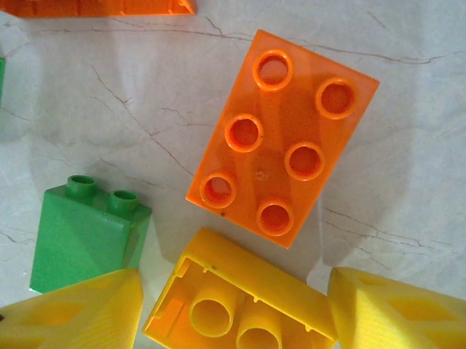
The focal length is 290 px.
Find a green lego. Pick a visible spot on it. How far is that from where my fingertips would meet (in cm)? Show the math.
Where the fingertips would meet: at (234, 283), depth ≈ 9.3 cm
Green lego: at (92, 229), depth ≈ 9.1 cm
Ahead = object depth - fingertip depth = 9.1 - 9.3 = -0.2 cm
Right of the fingertips ≈ -4.5 cm
Down from the fingertips ≈ -1.8 cm
Distance = √(ahead² + right² + down²) = √((-0.2)² + (-4.5)² + (-1.8)²) = 4.9 cm
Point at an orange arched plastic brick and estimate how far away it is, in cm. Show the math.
Pixel: (296, 105)
Edges: (237, 223), (319, 55)
Apparent size = √((319 - 237)² + (223 - 55)²) = 187 px
True size ≈ 4.6 cm
Distance from the camera = focal length · true size / apparent size = 290 · 4.6 / 187 = 7.1 cm
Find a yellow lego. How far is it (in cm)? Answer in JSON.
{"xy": [226, 299], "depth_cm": 7.8}
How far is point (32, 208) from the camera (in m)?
0.111
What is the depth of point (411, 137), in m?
0.084
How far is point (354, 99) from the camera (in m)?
0.064
